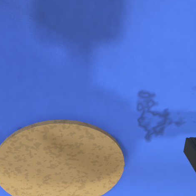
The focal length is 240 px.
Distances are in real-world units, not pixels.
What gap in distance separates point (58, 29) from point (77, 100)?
4.8 centimetres

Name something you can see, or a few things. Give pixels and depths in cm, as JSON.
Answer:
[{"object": "coaster", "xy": [58, 161], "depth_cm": 18.3}]

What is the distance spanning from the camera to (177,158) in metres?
0.204

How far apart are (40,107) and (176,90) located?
0.293 feet

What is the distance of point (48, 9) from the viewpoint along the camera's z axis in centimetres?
12.0

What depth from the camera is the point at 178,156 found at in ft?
0.666

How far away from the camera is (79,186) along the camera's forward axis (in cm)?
20.5

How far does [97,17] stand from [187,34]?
5.2 cm

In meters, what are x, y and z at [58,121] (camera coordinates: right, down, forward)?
(-0.027, 0.016, 0.162)

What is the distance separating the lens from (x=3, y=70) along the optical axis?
0.137 metres

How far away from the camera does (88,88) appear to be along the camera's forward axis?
0.499 ft

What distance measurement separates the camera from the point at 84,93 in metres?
0.154

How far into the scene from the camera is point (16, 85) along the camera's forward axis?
144 millimetres

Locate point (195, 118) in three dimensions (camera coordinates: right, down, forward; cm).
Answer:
(7.1, 1.5, 17.9)
